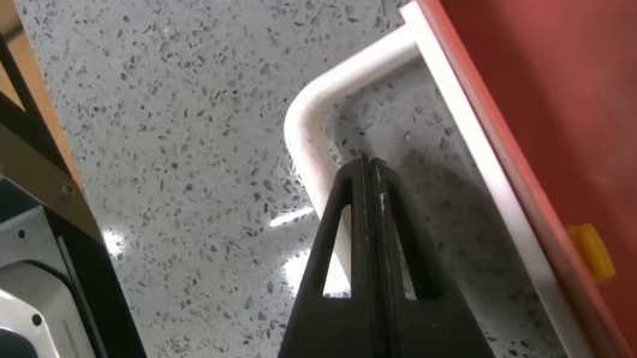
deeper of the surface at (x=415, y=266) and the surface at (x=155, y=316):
the surface at (x=155, y=316)
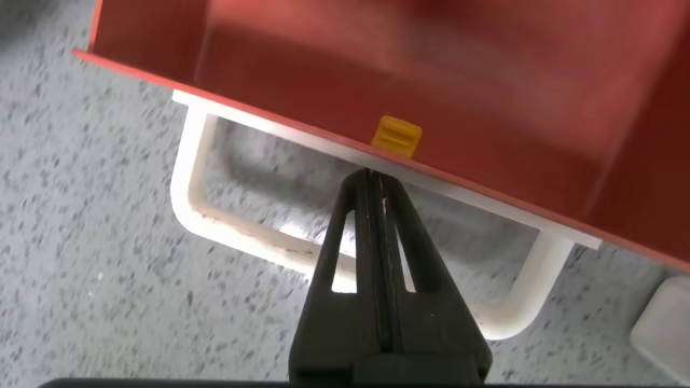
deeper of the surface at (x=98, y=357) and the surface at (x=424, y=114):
the surface at (x=98, y=357)
